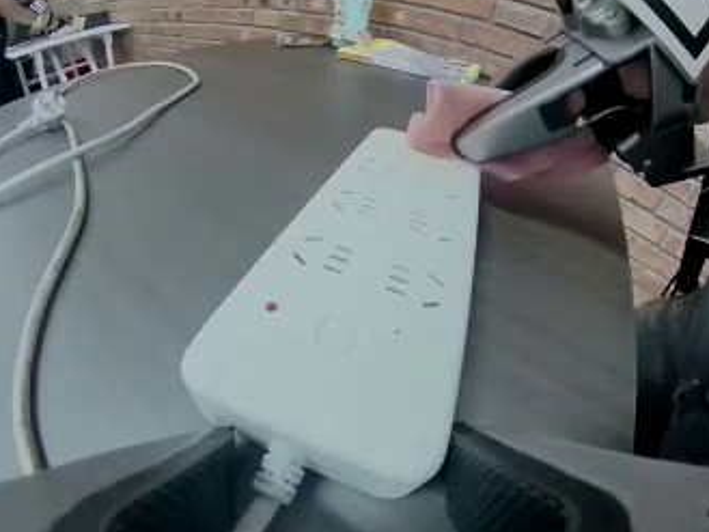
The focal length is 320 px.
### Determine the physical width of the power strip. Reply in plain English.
Maybe 8.2 cm.

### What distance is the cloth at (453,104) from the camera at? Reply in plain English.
Somewhere near 18.7 cm.

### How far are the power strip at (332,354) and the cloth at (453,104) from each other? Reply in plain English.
I'd say 17.5 cm.

